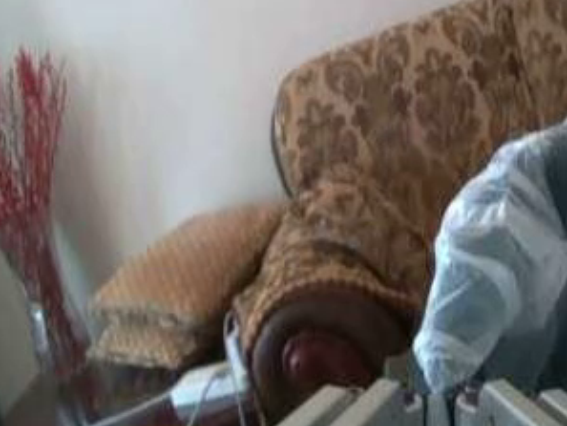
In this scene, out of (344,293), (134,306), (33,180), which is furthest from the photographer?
(33,180)

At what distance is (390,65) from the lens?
178.3 cm

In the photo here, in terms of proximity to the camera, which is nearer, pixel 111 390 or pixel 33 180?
pixel 111 390

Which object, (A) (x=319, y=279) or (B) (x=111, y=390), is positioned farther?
(B) (x=111, y=390)

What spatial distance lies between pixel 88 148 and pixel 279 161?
0.656 metres

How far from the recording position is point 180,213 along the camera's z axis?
216.8 centimetres

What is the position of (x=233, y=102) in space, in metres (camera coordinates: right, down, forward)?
(-0.154, -0.278, 2.109)

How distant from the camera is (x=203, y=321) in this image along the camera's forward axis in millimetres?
1596

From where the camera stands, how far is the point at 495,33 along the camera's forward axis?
1759 mm

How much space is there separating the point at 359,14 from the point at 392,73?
0.338 m

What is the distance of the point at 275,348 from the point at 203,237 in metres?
0.576

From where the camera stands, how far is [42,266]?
2.036 metres

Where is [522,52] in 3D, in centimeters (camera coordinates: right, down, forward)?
(71.8, -36.3, 175.6)

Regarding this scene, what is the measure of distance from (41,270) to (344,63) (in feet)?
3.368

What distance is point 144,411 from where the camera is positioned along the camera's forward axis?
1565 millimetres

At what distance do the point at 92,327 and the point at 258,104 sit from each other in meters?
0.768

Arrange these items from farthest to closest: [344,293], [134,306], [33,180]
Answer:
[33,180], [134,306], [344,293]

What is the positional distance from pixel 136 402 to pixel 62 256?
72.1 cm

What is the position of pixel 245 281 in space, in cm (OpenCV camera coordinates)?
(-9.2, 13.5, 170.1)

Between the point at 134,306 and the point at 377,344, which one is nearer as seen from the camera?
the point at 377,344

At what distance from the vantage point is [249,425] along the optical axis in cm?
135.2

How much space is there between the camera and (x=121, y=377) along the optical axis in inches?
70.69

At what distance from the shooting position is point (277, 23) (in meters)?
2.066
